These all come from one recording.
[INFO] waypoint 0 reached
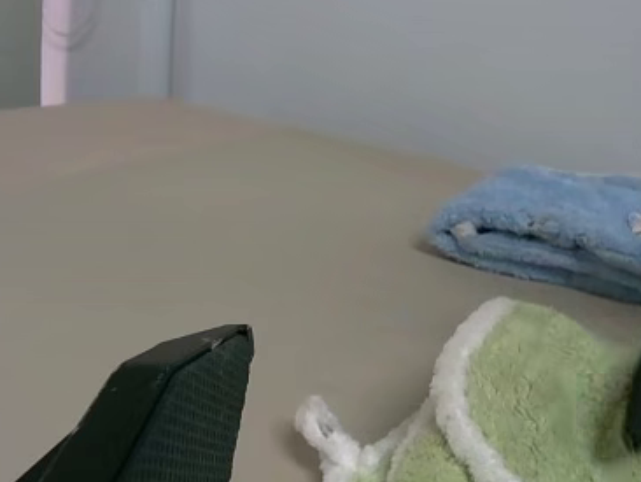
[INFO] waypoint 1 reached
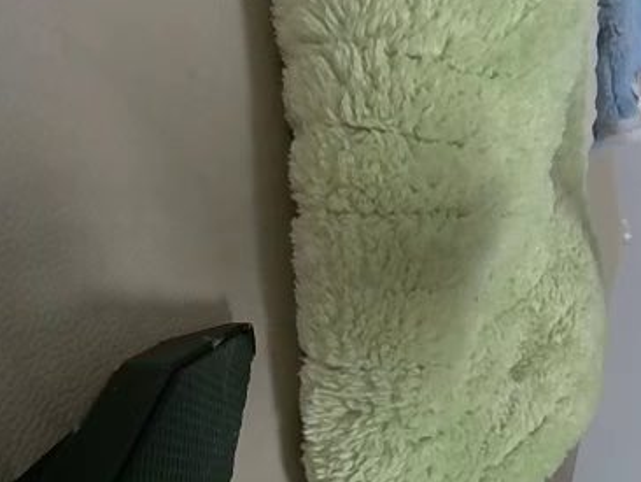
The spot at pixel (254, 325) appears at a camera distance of 11cm.
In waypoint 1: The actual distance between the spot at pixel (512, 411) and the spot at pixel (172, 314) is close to 7cm.
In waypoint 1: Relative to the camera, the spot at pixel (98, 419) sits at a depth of 7cm.
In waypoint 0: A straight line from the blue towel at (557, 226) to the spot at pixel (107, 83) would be 65cm long.
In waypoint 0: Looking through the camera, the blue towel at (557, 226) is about 36cm away.
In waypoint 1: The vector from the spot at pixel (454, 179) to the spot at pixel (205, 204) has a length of 4cm.
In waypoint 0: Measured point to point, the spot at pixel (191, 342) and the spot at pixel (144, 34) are 81cm apart.
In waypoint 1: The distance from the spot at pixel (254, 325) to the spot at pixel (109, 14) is 5cm.
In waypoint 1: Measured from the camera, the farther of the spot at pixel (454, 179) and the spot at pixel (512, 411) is the spot at pixel (512, 411).
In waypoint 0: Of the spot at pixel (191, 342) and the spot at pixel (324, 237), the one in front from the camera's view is the spot at pixel (191, 342).
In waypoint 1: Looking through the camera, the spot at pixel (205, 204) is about 10cm away.
